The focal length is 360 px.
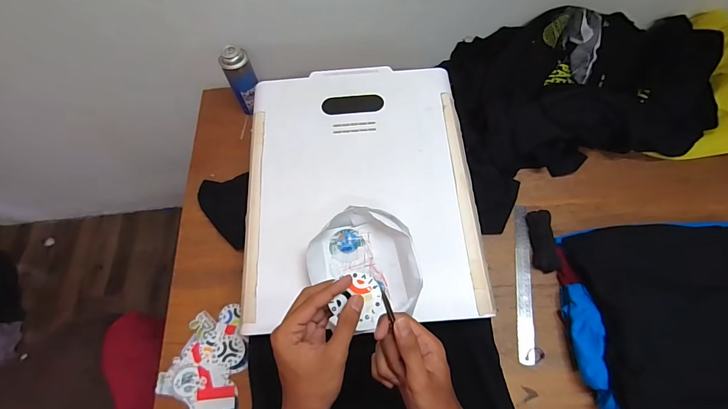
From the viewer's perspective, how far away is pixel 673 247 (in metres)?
0.67

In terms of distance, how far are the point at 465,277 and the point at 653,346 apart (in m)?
0.35

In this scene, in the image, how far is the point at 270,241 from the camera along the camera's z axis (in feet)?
2.01

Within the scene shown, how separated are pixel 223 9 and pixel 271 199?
1.597ft

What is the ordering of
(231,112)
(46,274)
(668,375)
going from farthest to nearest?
(46,274) > (231,112) > (668,375)

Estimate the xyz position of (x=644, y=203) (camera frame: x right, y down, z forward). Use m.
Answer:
(0.630, -0.002, 0.811)

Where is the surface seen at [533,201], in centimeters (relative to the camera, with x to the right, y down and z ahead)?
(38.2, -0.6, 81.5)

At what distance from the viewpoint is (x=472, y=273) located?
1.915 feet

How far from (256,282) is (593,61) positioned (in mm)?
846

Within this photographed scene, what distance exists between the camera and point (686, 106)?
2.603 ft

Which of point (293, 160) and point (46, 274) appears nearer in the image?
point (293, 160)

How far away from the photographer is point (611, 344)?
0.62m

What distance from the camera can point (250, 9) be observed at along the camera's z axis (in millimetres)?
806

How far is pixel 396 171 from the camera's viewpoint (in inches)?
25.96

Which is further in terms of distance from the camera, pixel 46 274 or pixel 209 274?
pixel 46 274

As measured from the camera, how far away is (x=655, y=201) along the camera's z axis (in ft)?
2.69

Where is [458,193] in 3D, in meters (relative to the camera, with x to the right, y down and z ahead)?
(0.167, -0.020, 0.637)

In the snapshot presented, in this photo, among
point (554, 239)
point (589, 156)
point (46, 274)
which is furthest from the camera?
point (46, 274)

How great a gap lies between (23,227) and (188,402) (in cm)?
174.3

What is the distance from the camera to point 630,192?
0.81 meters

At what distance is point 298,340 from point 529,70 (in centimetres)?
77.2

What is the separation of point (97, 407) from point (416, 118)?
1.06 m

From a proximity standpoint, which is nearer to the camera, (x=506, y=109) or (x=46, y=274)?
(x=506, y=109)
